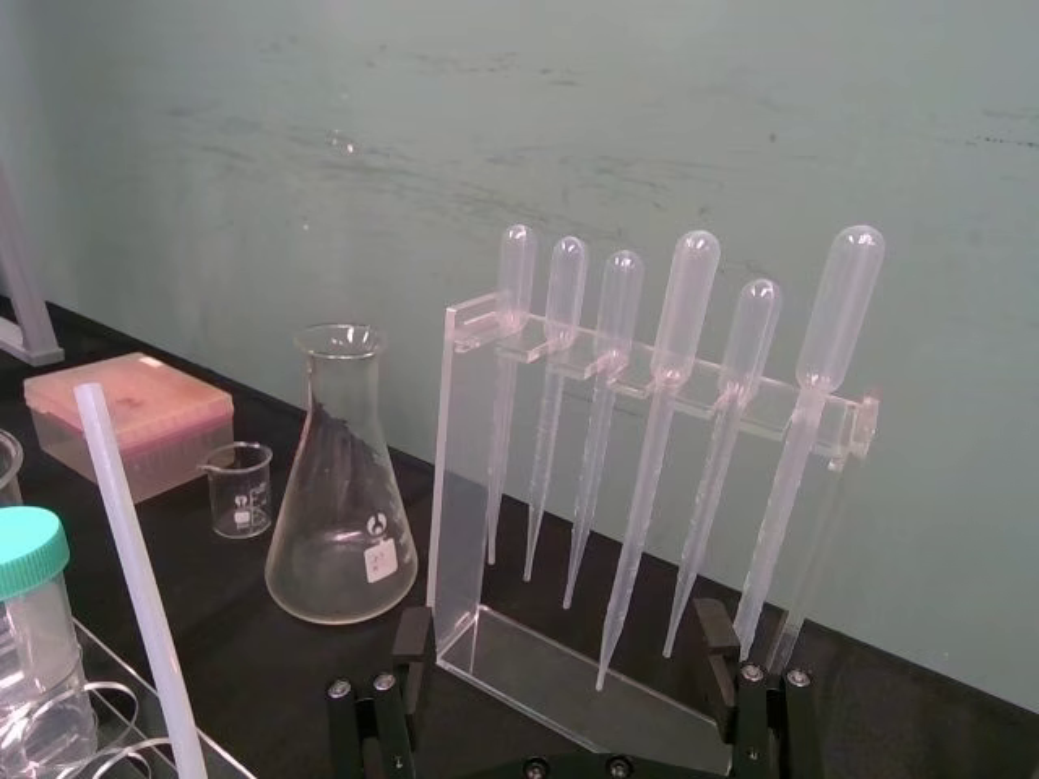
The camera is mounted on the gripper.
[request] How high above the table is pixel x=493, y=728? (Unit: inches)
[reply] 0.0
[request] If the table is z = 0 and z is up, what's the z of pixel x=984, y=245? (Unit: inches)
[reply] 8.2
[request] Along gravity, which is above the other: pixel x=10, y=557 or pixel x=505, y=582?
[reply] pixel x=10, y=557
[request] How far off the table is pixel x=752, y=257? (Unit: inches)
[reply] 6.5
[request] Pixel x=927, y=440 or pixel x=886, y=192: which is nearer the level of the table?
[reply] pixel x=927, y=440
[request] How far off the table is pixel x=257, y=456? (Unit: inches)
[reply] 1.8
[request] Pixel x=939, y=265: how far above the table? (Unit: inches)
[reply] 7.4
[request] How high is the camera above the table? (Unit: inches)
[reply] 10.4
